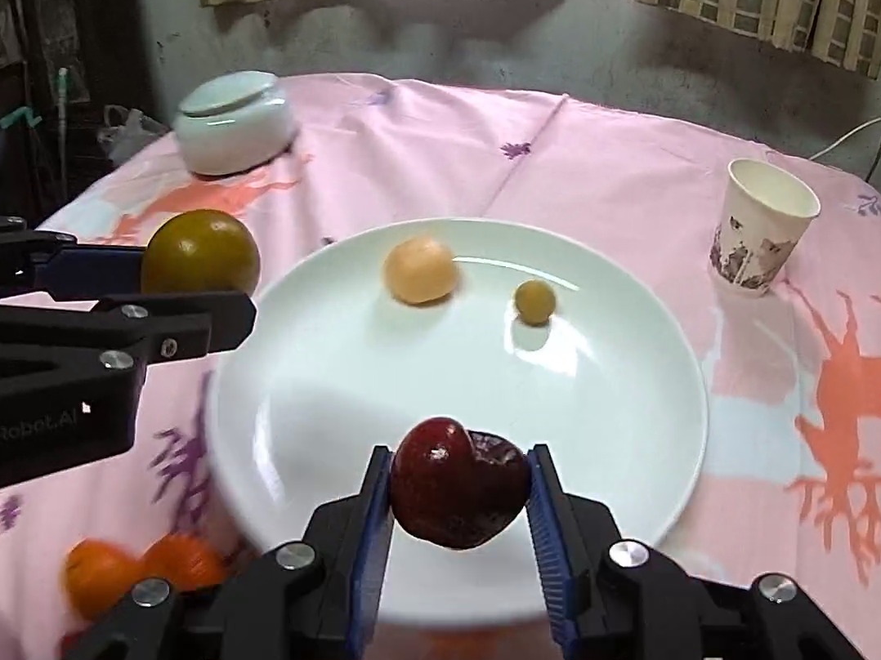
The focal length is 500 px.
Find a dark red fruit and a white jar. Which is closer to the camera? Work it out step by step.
Dark red fruit: pixel (459, 483), depth ≈ 10.2 cm
White jar: pixel (236, 118), depth ≈ 42.9 cm
Depths: 10.2 < 42.9
Closer to the camera: dark red fruit
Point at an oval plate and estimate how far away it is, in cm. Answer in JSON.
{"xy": [337, 369], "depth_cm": 28.1}
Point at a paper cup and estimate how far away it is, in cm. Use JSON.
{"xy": [767, 211], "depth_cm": 26.7}
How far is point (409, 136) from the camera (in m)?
0.487
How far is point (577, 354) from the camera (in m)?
0.287
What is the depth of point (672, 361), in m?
0.257
